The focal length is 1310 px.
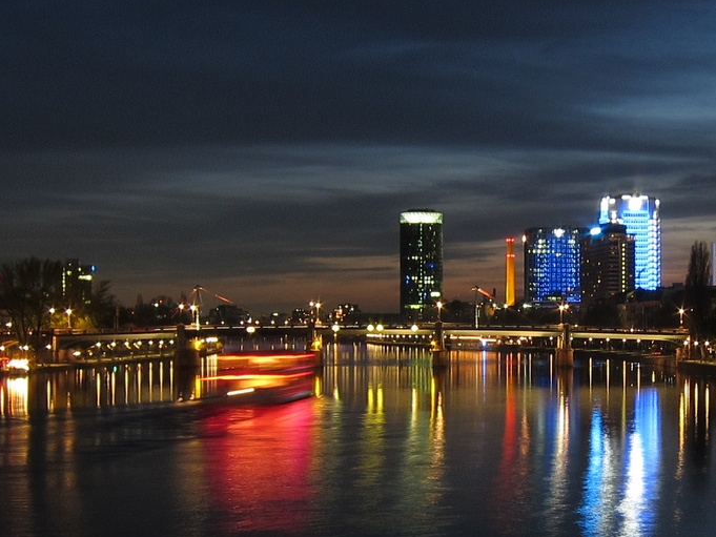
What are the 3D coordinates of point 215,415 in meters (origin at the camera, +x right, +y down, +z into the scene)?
(-8.31, 8.84, 80.77)

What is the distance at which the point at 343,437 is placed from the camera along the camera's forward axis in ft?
208

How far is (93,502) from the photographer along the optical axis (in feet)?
135

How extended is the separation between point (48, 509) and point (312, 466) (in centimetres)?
1268

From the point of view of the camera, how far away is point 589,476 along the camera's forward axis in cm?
4538

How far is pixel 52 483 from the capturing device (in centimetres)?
4593

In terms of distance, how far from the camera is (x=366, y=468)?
48935mm

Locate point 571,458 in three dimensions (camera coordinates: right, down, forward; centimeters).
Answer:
(844, 759, 5141)

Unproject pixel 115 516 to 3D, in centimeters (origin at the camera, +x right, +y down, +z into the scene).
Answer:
(-661, 694, 3803)

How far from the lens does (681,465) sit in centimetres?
4849

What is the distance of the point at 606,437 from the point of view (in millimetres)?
60934

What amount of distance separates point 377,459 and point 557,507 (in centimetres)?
1539

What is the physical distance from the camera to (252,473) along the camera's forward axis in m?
48.1

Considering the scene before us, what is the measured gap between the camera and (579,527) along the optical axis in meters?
34.0
